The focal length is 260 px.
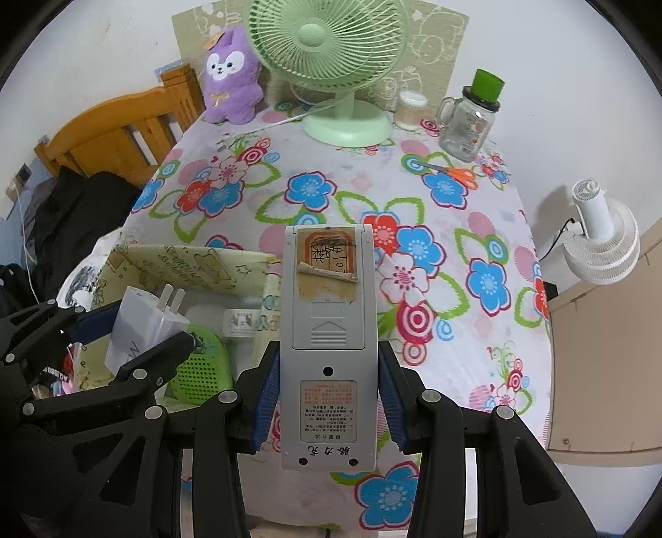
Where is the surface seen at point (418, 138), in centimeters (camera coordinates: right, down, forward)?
(17.8, -28.5, 42.3)

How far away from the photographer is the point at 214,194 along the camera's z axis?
1.159 feet

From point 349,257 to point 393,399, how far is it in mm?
66

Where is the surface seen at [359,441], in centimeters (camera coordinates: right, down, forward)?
(1.4, 7.0, 9.6)

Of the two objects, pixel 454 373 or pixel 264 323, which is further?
pixel 454 373

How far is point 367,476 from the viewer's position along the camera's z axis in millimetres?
212

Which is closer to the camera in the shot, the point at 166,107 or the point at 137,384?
the point at 137,384

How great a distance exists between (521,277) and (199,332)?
1.422ft

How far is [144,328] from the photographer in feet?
0.370

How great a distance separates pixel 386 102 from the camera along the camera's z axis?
0.452 meters

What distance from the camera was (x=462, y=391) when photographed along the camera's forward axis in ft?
0.814

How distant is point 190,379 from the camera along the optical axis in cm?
21.5

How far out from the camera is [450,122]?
1.180ft

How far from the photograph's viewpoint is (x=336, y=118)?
404 mm

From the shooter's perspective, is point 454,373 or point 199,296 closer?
point 454,373

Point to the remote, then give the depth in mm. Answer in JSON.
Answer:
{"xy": [329, 344], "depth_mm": 109}

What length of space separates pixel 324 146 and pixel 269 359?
15.89 inches
